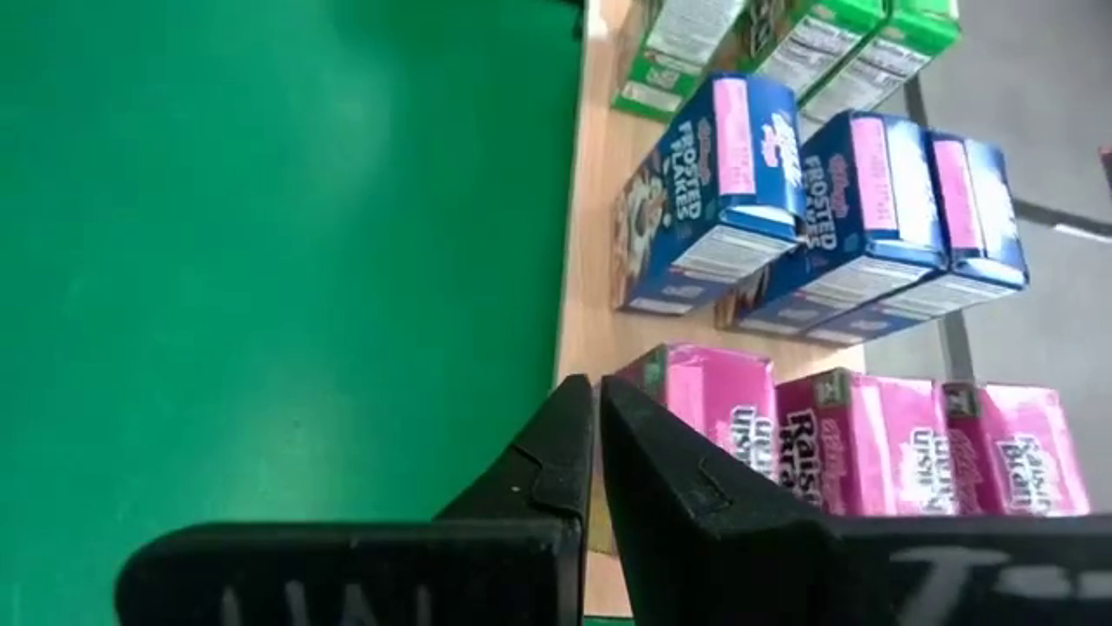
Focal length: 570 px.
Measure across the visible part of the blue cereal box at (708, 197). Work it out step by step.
Actual size ≈ 10.5 cm
Edges: (708, 79), (708, 301)
Size in the image = 301 - 79 = 222 px
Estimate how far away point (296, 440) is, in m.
0.30
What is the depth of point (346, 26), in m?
0.39
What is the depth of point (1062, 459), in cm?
21.4
